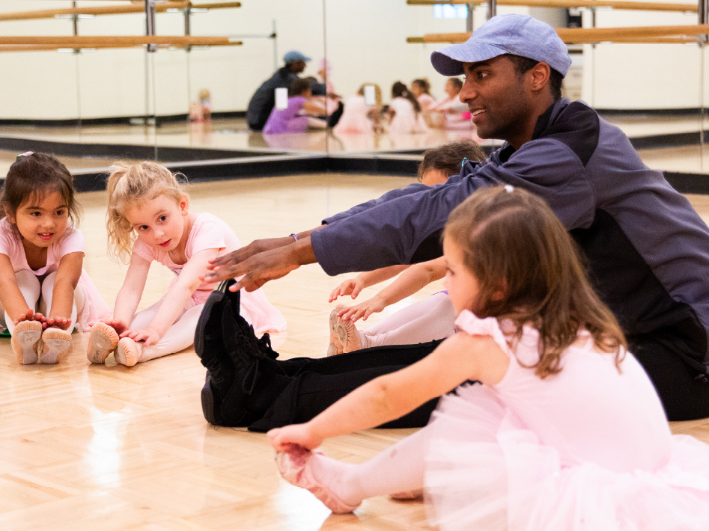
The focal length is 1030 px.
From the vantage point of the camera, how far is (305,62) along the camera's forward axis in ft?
26.1

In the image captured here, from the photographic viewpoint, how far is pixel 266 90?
312 inches

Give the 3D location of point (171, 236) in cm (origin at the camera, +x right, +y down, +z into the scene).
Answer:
(-46, -7, 258)

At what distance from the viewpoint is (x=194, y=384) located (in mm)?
2274

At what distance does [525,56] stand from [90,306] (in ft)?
5.21

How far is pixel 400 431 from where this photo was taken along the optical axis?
74.7 inches

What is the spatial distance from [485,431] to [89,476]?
27.3 inches

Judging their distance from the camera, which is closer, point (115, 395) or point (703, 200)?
point (115, 395)

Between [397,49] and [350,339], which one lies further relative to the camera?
[397,49]

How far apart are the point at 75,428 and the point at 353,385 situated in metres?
0.53

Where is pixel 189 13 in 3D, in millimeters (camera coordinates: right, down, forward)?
(-1208, -1853, 7578)

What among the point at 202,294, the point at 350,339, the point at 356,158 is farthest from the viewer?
the point at 356,158

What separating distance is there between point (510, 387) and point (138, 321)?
1.54 meters

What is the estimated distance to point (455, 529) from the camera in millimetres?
1270

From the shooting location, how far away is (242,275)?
1.73 metres

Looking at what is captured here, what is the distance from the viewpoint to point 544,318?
1.31 meters

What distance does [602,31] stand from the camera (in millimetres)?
5325

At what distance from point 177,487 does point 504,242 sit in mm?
679

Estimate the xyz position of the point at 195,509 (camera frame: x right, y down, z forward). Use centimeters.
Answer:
(-23, 36, 151)

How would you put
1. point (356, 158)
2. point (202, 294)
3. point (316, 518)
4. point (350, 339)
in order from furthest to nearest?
point (356, 158), point (202, 294), point (350, 339), point (316, 518)

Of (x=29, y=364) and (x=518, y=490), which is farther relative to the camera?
(x=29, y=364)

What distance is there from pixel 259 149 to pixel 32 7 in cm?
185

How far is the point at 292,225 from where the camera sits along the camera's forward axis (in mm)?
4723
